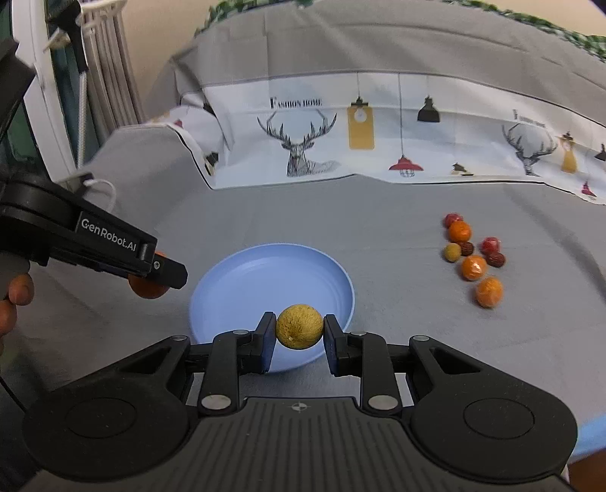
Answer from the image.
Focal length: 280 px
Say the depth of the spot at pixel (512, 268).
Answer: The spot at pixel (512, 268) sits about 13.6 inches away.
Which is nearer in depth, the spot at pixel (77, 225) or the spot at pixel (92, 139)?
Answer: Looks like the spot at pixel (77, 225).
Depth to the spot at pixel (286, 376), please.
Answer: The depth is 10.8 inches.
